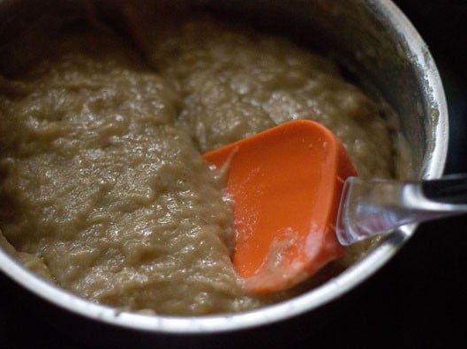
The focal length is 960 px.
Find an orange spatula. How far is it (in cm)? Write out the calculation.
Position in the image: (285, 203)
Edges: (274, 291), (292, 122)
Apparent size = √((292 - 274)² + (291 - 122)²) = 170 px
Real size ≈ 5.8 cm
Depth = focal length × real size / apparent size = 960 × 5.8 / 170 = 32.8 cm
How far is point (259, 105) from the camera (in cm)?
37.1
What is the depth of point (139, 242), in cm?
32.2
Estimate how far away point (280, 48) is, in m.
0.389
